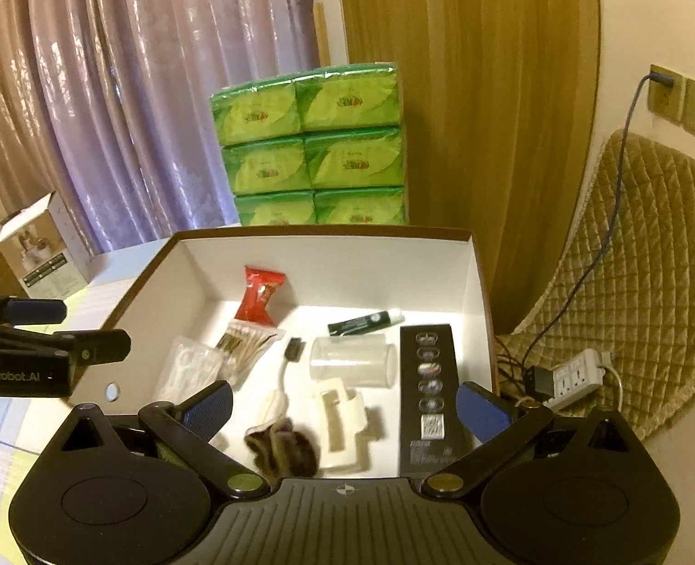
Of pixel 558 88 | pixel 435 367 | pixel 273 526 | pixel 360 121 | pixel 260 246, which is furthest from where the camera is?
pixel 558 88

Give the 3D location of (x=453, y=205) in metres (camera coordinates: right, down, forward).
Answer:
(0.207, -0.152, 0.638)

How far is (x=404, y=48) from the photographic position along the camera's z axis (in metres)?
0.439

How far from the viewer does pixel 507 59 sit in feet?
1.483

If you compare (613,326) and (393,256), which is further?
(613,326)

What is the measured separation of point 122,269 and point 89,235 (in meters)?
1.191

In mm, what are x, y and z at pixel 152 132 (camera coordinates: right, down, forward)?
(-821, -649, 1180)

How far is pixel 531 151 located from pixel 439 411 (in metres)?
0.581

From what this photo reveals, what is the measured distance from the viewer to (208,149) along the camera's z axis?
131.2 cm

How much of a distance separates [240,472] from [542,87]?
0.701 m

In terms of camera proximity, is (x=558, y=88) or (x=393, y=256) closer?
(x=393, y=256)

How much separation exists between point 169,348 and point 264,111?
33.5cm

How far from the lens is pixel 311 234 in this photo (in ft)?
1.155

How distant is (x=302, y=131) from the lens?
17.12 inches

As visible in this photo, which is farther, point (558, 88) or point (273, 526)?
point (558, 88)

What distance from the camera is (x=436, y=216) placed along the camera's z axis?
0.650 meters

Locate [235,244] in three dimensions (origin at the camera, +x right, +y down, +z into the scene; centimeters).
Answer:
(-12.8, -4.5, 37.8)

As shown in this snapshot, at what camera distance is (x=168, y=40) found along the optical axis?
96.0cm

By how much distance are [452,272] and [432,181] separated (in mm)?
311

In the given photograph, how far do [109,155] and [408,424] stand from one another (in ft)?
5.190

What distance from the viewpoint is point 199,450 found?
0.065 meters

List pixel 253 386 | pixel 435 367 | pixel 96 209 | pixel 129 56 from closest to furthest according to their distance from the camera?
1. pixel 435 367
2. pixel 253 386
3. pixel 129 56
4. pixel 96 209

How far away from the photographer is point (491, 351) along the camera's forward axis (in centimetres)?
22.0
